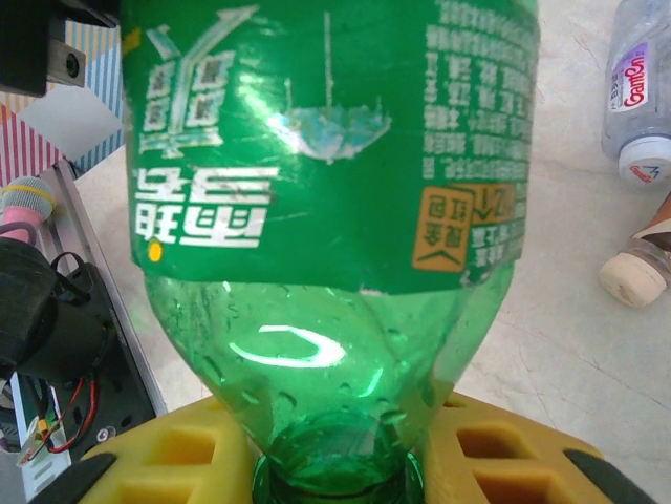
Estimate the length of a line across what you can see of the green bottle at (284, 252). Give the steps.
Actual size ≈ 6.3 cm
Edge pixels: (133, 252), (520, 252)
Size in pixels = 520 - 133 = 387 px
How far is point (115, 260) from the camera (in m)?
0.43
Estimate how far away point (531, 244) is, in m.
0.30
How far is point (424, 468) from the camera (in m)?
0.07
